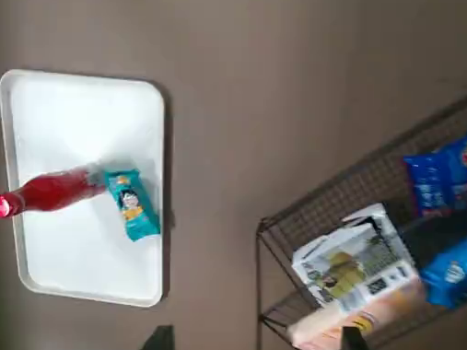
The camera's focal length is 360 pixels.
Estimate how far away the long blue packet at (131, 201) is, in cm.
57.1
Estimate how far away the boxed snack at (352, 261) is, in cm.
53.1
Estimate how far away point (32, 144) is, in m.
0.58
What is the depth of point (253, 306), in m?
0.62
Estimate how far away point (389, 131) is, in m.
0.52
